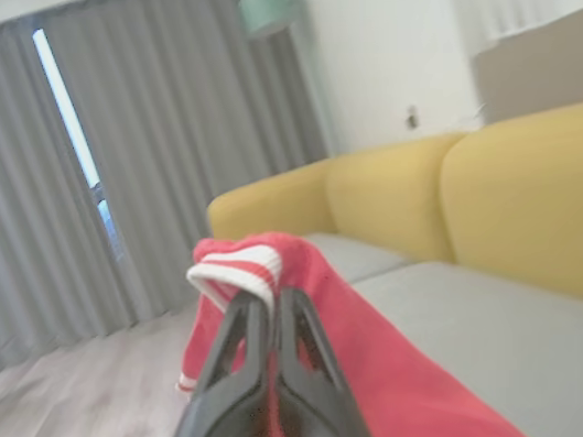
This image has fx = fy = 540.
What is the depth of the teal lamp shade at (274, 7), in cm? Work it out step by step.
Real size ≈ 31.1 cm
Edge pixels: (242, 18), (296, 0)
Apparent size = sqrt((296 - 242)^2 + (18 - 0)^2) = 57 px
Distance from the camera = focal length * real size / apparent size = 540 * 31.1 / 57 = 294.6 cm
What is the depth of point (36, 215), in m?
3.457
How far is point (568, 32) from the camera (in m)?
1.309
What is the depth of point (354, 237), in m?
2.491
